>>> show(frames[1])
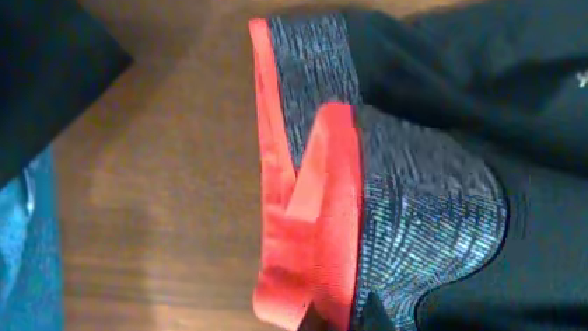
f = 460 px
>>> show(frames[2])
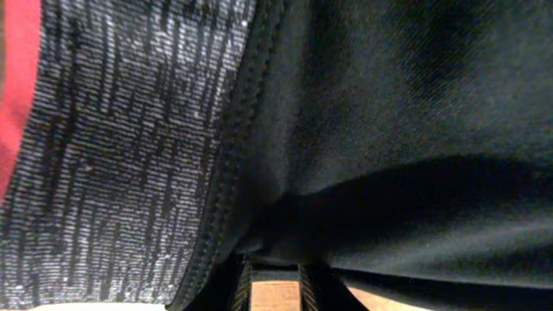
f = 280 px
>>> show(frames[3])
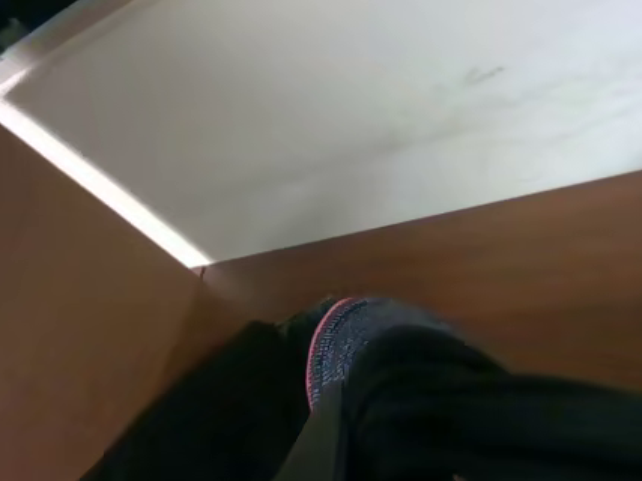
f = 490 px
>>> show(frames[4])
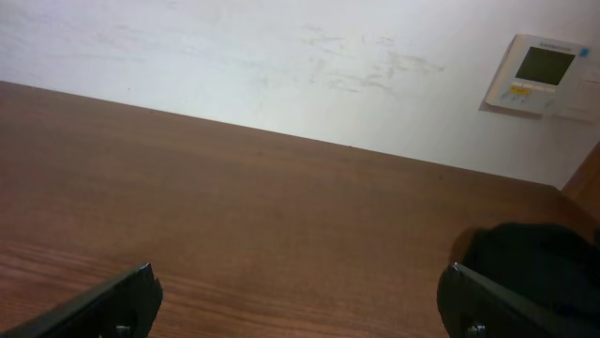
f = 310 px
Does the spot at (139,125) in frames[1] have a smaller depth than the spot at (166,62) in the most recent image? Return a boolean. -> true
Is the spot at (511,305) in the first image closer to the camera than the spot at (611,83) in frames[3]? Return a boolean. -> true
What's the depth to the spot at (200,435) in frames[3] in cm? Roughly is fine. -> 44 centimetres
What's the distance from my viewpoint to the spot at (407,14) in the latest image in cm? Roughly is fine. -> 51 centimetres
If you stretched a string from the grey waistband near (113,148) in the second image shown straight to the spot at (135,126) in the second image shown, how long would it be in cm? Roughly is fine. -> 1 centimetre
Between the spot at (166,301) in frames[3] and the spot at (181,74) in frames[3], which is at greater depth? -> the spot at (166,301) in frames[3]
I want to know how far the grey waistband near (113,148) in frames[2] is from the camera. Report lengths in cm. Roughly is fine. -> 8 centimetres
